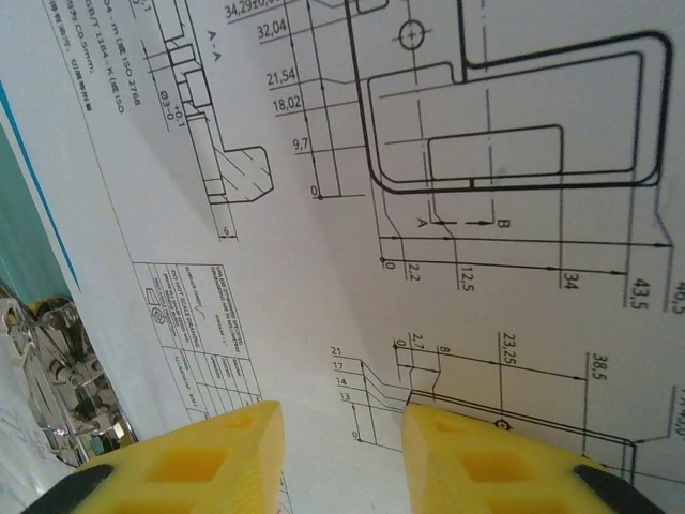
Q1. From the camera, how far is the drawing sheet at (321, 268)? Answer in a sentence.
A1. The drawing sheet at (321, 268) appears at a camera distance of 3.4 in.

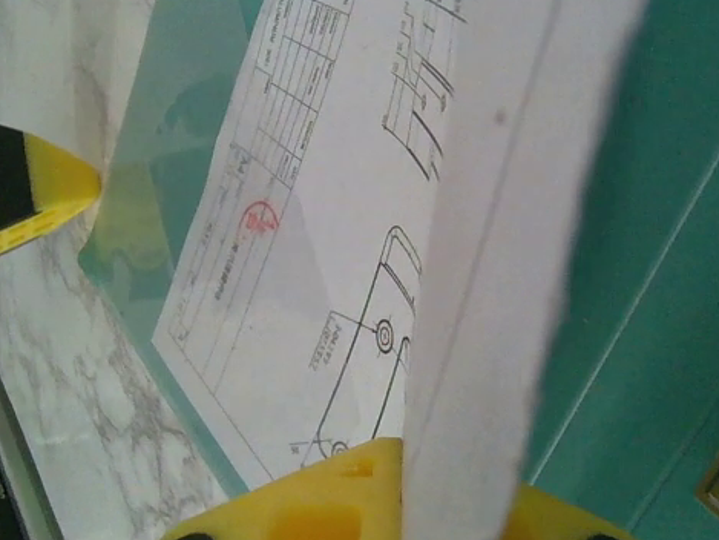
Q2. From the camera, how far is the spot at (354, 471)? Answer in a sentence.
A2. The spot at (354, 471) appears at a camera distance of 3.2 in.

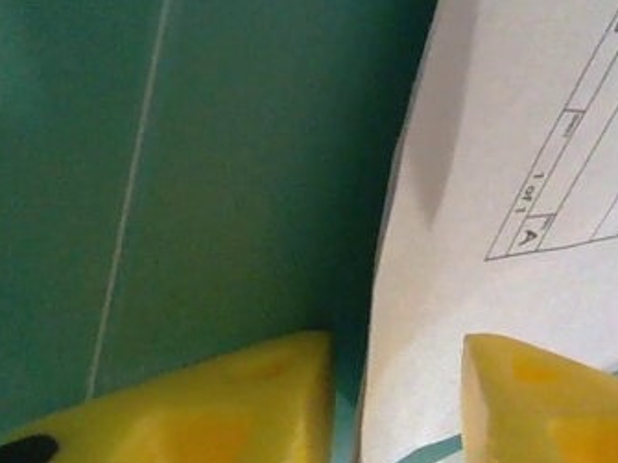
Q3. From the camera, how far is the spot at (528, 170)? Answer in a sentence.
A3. The spot at (528, 170) appears at a camera distance of 3.7 in.

